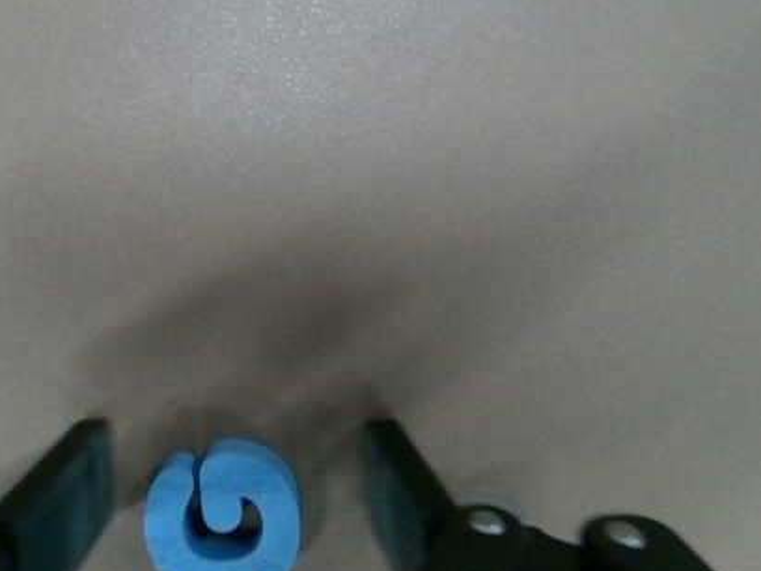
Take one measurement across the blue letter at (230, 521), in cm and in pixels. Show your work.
Real size ≈ 3.1 cm
Edge pixels: (144, 521), (301, 521)
Size in pixels = 301 − 144 = 157 px
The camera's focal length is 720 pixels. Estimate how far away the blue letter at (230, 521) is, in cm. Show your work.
Depth = focal length × real size ÷ size in pixels = 720 × 3.1 ÷ 157 = 14.2 cm
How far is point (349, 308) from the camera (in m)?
0.15
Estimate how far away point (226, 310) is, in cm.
14.7
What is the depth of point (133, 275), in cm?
14.7
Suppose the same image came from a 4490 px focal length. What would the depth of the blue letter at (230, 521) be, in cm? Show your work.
Depth = focal length × real size ÷ size in pixels = 4490 × 3.1 ÷ 157 = 88.7 cm
